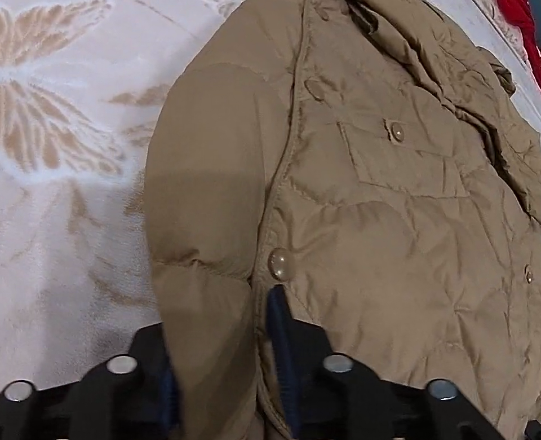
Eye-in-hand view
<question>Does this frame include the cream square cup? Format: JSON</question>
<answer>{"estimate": false}</answer>
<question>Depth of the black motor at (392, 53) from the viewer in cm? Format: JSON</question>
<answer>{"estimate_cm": null}</answer>
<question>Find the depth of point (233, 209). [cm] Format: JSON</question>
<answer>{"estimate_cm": 12}</answer>
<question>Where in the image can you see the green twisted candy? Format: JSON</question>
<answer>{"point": null}</answer>
